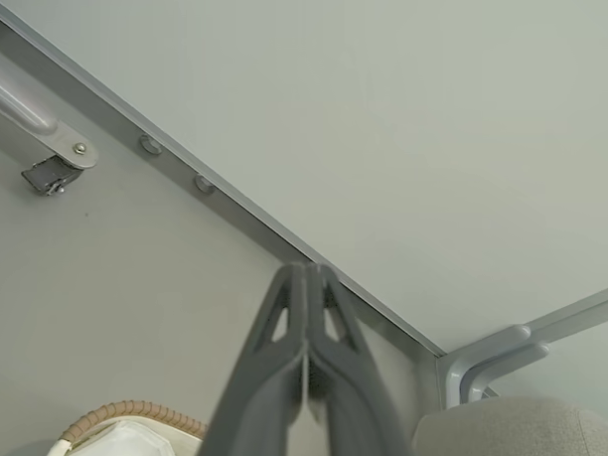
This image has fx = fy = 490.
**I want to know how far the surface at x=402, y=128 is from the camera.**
The depth is 639 millimetres.

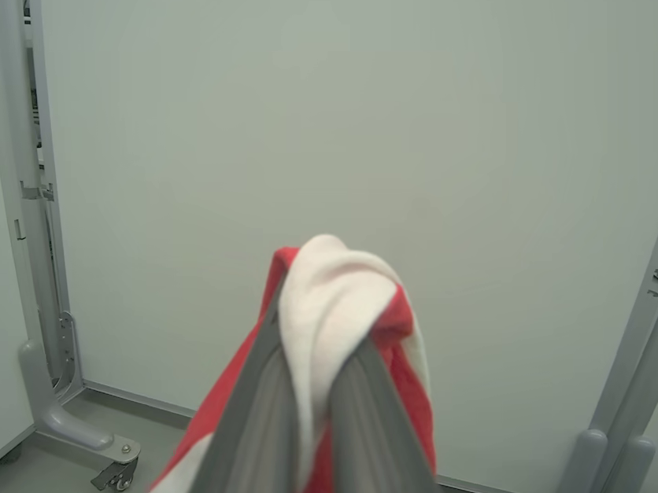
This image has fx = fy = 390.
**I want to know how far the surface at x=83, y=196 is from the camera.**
The depth is 668 millimetres.

